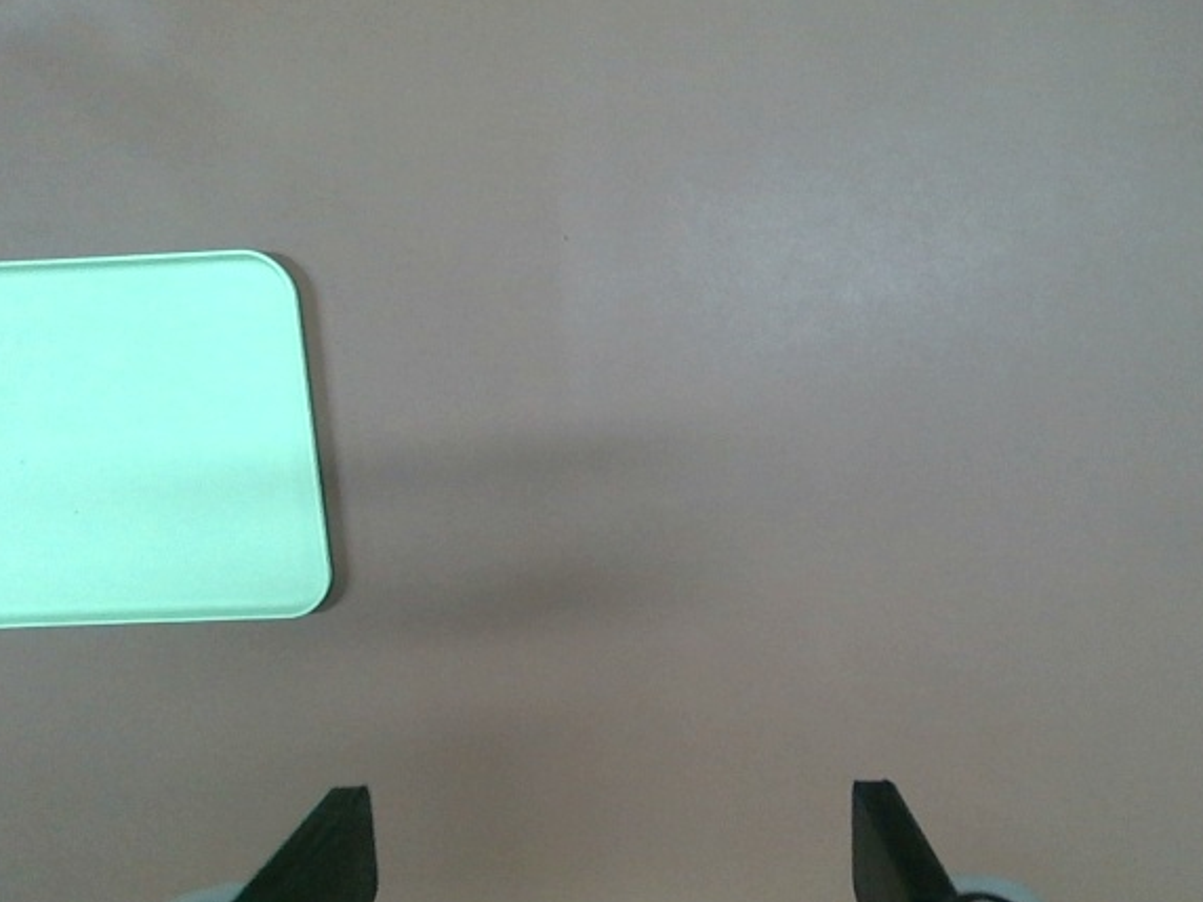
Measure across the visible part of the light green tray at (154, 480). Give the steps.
Actual size ~ 26.7 cm
Opposite edges: (149, 257), (160, 620)
Size in the image = sqrt((160 - 149)**2 + (620 - 257)**2) = 363 px
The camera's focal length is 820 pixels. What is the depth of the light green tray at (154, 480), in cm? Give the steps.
Distance = focal length * actual size / size in the image = 820 * 26.7 / 363 = 60.3 cm
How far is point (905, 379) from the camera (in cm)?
57.0
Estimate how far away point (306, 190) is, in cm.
55.9
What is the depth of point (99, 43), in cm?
54.6
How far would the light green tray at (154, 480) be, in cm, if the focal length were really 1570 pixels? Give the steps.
Distance = focal length * actual size / size in the image = 1570 * 26.7 / 363 = 115.5 cm
